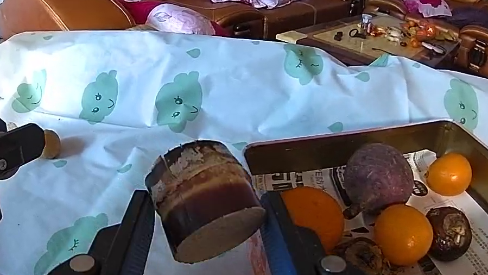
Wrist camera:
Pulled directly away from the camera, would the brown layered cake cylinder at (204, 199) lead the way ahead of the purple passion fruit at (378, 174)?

no

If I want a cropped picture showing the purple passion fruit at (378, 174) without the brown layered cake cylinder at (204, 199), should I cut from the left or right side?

left

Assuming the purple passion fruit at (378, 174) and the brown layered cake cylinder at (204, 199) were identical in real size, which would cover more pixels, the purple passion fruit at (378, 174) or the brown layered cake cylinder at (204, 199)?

the brown layered cake cylinder

